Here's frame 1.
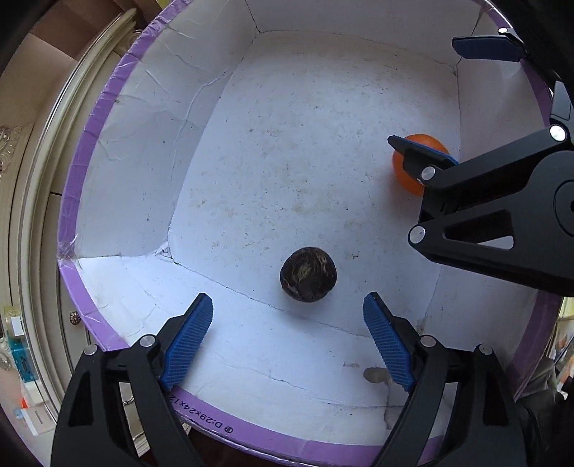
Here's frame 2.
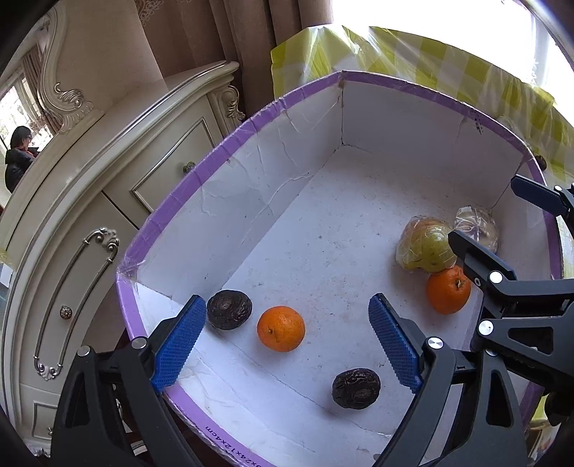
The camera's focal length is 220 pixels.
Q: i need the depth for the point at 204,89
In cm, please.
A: Around 33.7 cm.
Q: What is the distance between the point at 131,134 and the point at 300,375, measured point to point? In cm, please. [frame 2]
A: Around 35.7 cm.
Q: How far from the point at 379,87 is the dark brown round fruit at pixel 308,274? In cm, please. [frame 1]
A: Around 17.7 cm.
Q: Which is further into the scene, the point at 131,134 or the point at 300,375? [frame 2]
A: The point at 131,134.
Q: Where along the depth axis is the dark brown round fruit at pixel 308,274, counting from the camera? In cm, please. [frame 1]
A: Around 13.6 cm.
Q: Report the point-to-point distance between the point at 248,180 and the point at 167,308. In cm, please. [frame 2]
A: Around 12.3 cm.
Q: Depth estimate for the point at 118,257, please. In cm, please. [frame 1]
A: Around 13.4 cm.
